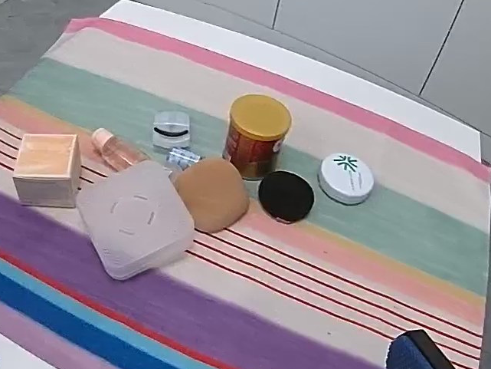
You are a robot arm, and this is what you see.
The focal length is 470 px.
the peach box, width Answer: 5.8 centimetres.
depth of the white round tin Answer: 44.9 centimetres.
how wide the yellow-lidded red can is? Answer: 5.2 centimetres.
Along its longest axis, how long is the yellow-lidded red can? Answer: 8.3 centimetres.
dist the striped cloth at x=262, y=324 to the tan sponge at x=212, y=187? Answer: 12.7 centimetres.
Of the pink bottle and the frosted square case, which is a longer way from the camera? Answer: The pink bottle.
